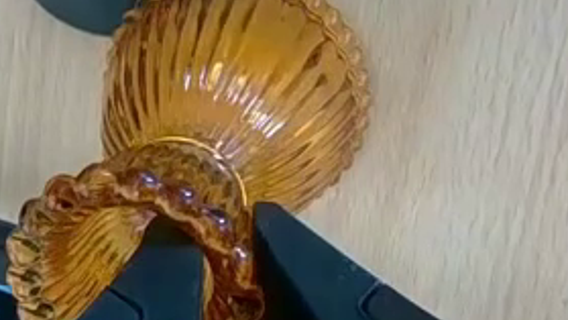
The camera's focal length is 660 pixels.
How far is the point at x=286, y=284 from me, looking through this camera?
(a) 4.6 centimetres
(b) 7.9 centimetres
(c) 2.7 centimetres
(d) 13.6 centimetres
b
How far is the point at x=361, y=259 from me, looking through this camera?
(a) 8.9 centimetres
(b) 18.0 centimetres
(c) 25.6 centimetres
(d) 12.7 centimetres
b
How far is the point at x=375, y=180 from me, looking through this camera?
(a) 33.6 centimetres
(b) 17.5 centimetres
b
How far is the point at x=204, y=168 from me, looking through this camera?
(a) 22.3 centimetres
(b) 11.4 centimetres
b
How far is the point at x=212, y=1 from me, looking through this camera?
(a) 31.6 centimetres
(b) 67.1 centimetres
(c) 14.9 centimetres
c
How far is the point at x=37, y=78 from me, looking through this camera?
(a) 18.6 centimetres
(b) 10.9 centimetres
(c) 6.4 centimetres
a
